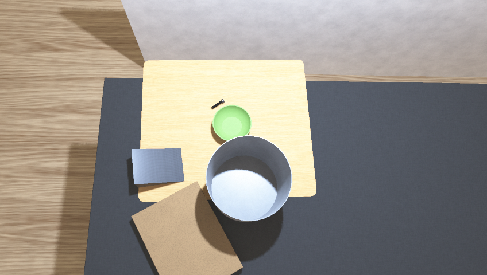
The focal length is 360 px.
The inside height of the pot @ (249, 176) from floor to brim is 15.8 centimeters.
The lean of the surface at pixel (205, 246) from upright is 90 degrees.
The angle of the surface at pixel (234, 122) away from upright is 90 degrees.
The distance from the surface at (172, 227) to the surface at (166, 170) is 15.4 centimeters.
